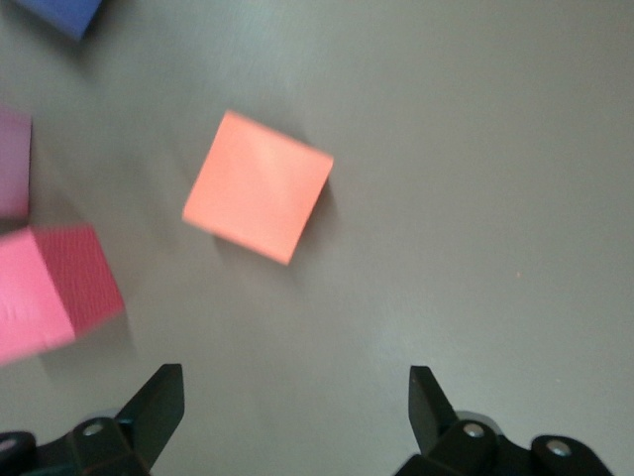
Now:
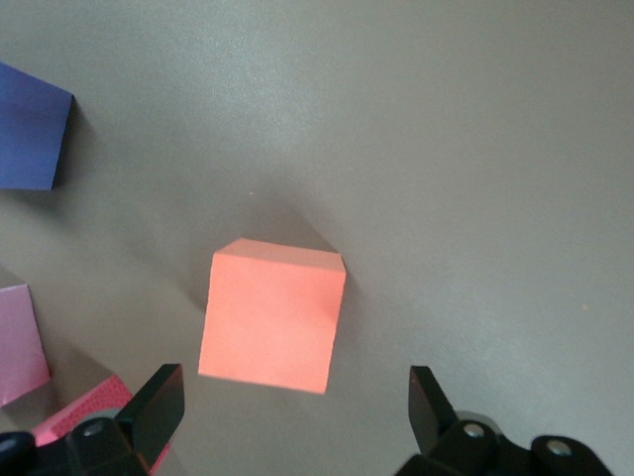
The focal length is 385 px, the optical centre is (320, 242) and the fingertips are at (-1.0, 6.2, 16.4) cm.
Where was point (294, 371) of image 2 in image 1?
[267, 236]
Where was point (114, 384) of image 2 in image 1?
[88, 231]
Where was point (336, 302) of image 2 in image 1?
[315, 190]
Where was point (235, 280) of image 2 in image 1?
[237, 144]
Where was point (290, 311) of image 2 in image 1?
[276, 184]
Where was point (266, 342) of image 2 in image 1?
[249, 204]
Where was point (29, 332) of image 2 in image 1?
[21, 160]
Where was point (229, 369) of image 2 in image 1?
[210, 219]
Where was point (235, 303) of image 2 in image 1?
[231, 164]
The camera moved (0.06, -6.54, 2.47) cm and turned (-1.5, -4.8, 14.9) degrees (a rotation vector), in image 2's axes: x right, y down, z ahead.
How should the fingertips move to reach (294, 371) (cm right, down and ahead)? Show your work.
Match in image 1: (267, 236)
Lens distortion: small
Without the rotation = (267, 236) rotated by (1.5, 4.8, -14.9) degrees = (298, 236)
Parallax in y = 236 - 371 = -135 px
Pixels from centre = 236 - 242 = -6 px
Depth = (focal length * move down - pixels from centre * move ahead) / parallax = (385 * (-6.54) - (-6) * 2.47) / (-135) = (-2517.9 - (-14.82)) / (-135) = -2503.08 / (-135) = 18.5 cm
Right of the camera = (x - centre x) * depth / focal length = (294 - 320) * 18.5 / 385 = -1.2 cm
Down from the camera = (y - centre y) * depth / focal length = (371 - 242) * 18.5 / 385 = 6.2 cm
Offset = (right, down, depth) - fingertips = (-1.2, 6.2, 18.5) - (-1.0, 6.2, 16.4) = (-0.2, 0.0, 2.1) cm
Between the fingers? no
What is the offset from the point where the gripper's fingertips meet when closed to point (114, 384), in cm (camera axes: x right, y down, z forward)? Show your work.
Match in image 1: (88, 231)
Lens distortion: small
Without the rotation = (88, 231) rotated by (1.5, 4.8, -14.9) degrees = (133, 275)
Parallax in y = 275 - 384 = -109 px
Pixels from centre = 275 - 242 = 33 px
Depth = (focal length * move down - pixels from centre * move ahead) / parallax = (385 * (-6.54) - 33 * 2.47) / (-109) = (-2517.9 - 81.51) / (-109) = -2599.41 / (-109) = 23.8 cm
Right of the camera = (x - centre x) * depth / focal length = (114 - 320) * 23.8 / 385 = -12.7 cm
Down from the camera = (y - centre y) * depth / focal length = (384 - 242) * 23.8 / 385 = 8.8 cm
Offset = (right, down, depth) - fingertips = (-12.7, 8.8, 23.8) - (-1.0, 6.2, 16.4) = (-11.7, 2.6, 7.4) cm
Between the fingers? no
